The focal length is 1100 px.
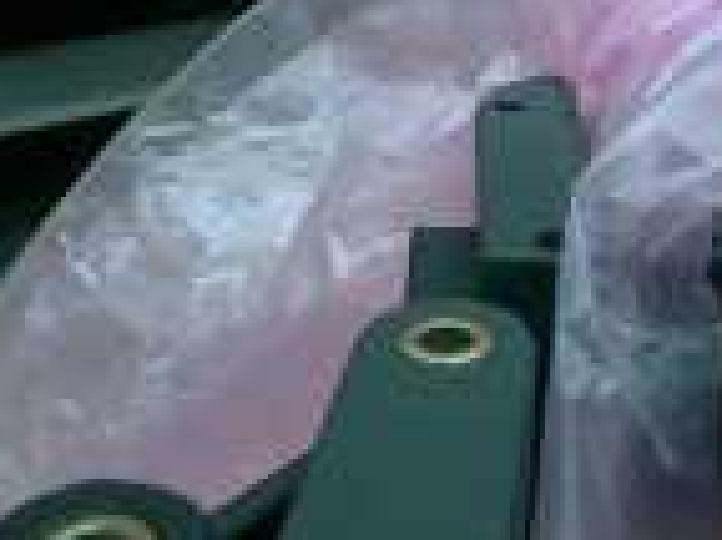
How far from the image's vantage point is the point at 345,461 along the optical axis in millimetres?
65

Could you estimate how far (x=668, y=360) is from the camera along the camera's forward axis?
85 mm

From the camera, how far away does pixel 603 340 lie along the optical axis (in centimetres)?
8.5

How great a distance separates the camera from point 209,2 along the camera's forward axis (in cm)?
224.6

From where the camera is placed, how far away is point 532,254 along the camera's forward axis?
0.278 feet

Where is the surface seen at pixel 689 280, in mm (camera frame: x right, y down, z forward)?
(28, 1, 90)

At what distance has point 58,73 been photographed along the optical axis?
2.09 meters

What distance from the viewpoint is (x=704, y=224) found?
0.303 ft

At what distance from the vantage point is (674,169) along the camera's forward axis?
96 millimetres

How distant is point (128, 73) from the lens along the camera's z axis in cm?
215.6

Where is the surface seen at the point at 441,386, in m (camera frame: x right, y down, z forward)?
(0.005, 0.007, 0.071)
